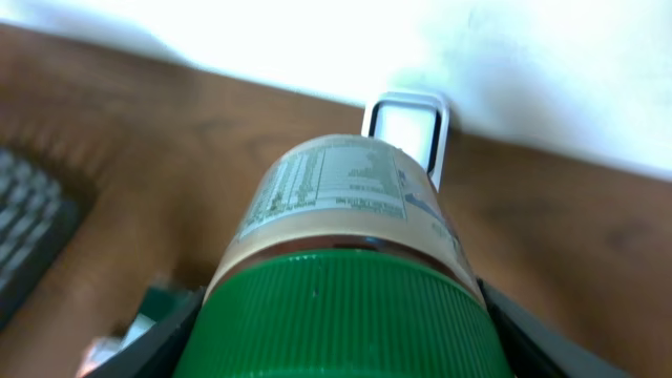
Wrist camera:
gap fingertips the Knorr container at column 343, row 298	0.04 m
